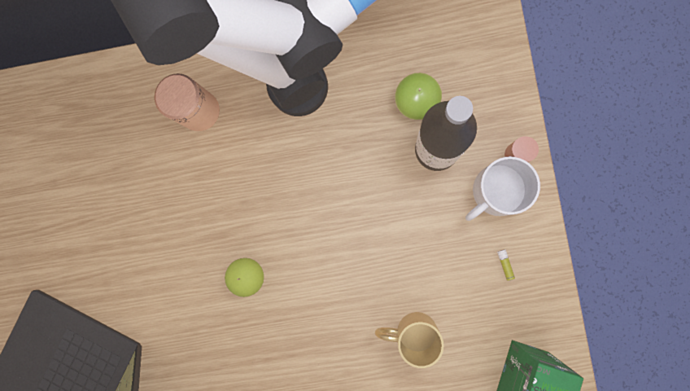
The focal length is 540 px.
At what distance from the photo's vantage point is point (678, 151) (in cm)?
169.3

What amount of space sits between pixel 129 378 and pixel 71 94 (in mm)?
520

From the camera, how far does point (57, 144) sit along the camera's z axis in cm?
98.0

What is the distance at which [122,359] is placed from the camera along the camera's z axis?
0.930m

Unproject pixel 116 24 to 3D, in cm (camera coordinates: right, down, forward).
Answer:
(-46.4, -34.9, 109.4)

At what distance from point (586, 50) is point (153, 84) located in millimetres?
1388

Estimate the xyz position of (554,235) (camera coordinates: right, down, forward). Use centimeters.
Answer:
(34.9, 6.6, 89.6)

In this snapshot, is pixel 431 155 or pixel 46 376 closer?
pixel 431 155

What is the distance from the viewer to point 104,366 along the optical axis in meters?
0.931

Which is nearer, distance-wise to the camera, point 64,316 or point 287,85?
point 287,85

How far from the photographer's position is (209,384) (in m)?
0.927

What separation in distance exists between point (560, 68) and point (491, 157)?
3.294 feet

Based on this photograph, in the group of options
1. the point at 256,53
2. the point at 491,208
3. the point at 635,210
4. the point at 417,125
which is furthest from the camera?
the point at 635,210

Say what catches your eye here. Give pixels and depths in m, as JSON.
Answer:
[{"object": "battery", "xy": [506, 265], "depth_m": 0.885}, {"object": "cylinder", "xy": [522, 149], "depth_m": 0.854}, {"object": "mug", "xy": [416, 340], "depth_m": 0.899}]

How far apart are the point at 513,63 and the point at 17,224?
92.8 centimetres

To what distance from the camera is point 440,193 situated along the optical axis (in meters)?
0.917

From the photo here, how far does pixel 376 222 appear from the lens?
92.2 cm

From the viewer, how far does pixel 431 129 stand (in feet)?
2.338
